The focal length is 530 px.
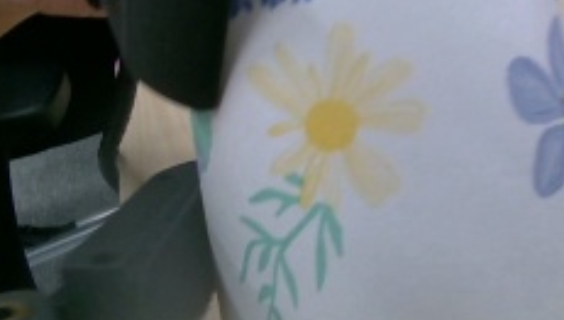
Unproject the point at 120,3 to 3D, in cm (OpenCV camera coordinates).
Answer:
(-1.8, -1.8, 6.4)

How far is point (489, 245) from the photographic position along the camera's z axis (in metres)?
0.062

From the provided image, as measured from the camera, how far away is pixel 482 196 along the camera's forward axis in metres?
0.061

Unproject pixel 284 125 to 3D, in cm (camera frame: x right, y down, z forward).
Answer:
(0.1, -0.4, 6.5)

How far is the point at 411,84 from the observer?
0.197ft

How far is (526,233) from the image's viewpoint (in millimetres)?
62

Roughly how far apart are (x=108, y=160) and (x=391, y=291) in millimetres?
316

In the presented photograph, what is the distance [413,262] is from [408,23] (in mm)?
28

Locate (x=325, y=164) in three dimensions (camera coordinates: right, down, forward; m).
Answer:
(0.005, 0.001, 0.064)

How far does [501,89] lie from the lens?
0.060 m

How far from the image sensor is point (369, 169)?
6.2 centimetres

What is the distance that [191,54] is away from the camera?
0.063m

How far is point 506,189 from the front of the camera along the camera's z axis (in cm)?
6.1

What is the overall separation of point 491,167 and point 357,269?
20 mm

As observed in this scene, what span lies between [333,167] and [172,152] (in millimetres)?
284

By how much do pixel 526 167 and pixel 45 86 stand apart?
348 mm

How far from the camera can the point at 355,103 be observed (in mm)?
62

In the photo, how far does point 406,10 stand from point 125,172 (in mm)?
295
